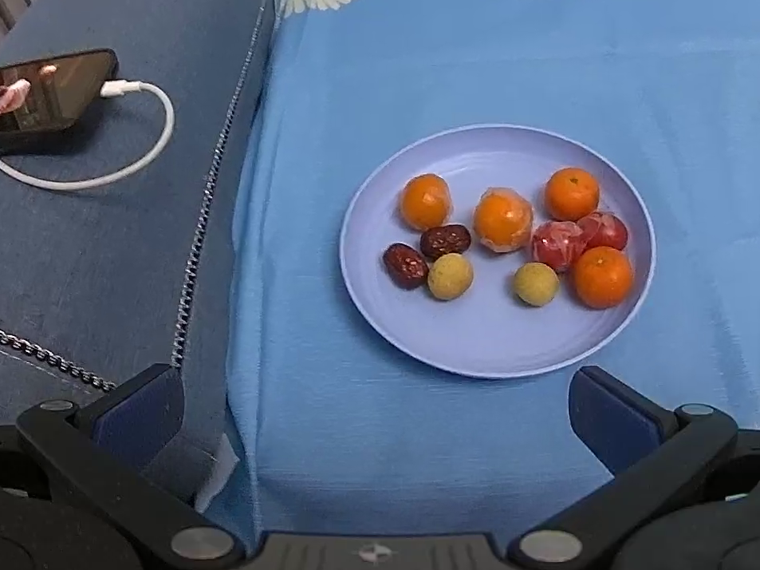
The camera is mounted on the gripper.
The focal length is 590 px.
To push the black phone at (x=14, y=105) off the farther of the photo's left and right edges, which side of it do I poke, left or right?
left
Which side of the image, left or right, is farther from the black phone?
right
